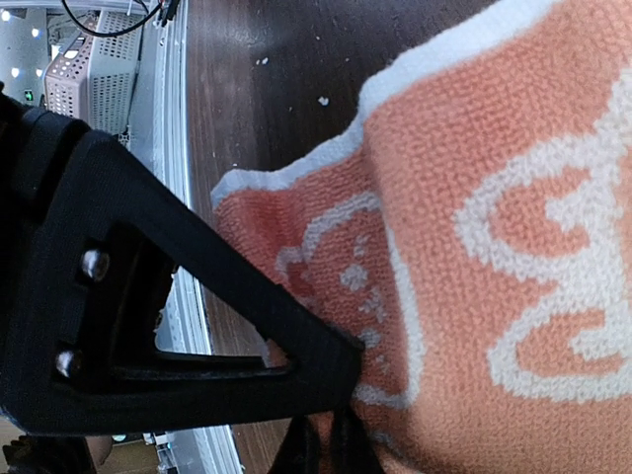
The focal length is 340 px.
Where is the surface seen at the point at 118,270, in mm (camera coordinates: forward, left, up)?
(63, 44, -8)

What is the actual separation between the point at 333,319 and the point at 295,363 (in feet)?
0.05

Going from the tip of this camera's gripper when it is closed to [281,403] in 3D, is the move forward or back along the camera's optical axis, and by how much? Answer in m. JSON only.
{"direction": "back", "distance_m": 0.025}

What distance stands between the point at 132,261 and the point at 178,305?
224 mm

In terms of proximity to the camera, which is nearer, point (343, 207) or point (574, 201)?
point (574, 201)

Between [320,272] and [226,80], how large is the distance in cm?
13.3

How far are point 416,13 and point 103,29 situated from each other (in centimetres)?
73.6

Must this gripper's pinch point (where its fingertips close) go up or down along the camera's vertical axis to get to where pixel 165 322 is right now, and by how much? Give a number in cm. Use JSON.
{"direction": "down", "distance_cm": 4.2}

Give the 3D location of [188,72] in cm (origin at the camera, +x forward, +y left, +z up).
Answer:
(23.4, 10.7, 13.1)

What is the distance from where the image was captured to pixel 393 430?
0.230 ft

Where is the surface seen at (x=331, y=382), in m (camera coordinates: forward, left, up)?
(0.072, -0.002, -0.034)

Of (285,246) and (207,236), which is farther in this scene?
(285,246)

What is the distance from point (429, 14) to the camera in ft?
0.21

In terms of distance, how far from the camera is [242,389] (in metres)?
0.06

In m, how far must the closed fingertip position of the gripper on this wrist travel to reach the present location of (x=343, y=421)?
0.02

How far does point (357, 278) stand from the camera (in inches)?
2.92

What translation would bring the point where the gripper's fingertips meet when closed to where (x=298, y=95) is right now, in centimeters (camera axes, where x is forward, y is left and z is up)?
(1.6, 0.9, 10.2)

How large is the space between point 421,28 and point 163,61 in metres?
0.35

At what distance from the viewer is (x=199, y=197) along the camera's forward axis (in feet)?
0.67

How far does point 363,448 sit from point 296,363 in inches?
0.99

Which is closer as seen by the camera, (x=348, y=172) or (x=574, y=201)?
(x=574, y=201)

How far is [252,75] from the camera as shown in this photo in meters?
0.14

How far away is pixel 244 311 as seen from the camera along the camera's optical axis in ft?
0.22

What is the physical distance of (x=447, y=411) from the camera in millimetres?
52

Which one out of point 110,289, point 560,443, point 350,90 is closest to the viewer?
point 560,443

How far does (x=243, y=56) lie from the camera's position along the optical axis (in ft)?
0.48

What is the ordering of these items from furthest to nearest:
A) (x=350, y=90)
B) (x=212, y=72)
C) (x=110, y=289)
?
1. (x=212, y=72)
2. (x=350, y=90)
3. (x=110, y=289)
